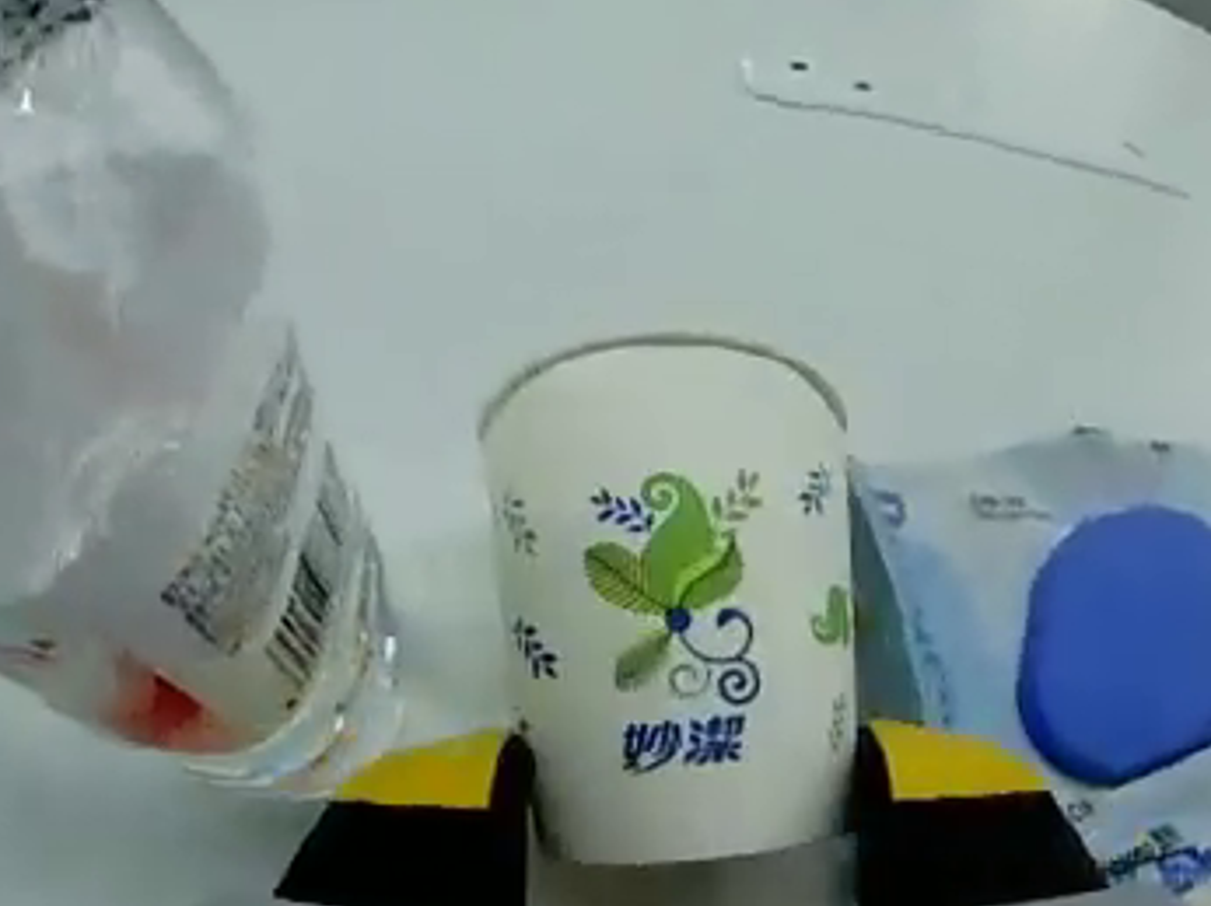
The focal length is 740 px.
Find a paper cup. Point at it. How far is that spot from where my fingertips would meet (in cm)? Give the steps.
Where the fingertips would meet: at (676, 693), depth ≈ 12.4 cm
Paper cup: at (659, 466), depth ≈ 9.7 cm
Forward = object depth − fingertip depth = 9.7 − 12.4 = -2.7 cm
Right of the fingertips ≈ -0.2 cm
Down from the fingertips ≈ -4.3 cm
Total distance = √(forward² + right² + down²) = √((-2.7)² + (-0.2)² + (-4.3)²) = 5.1 cm
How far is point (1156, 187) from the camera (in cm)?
36.0
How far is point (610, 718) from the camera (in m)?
0.093
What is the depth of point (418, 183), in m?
0.242
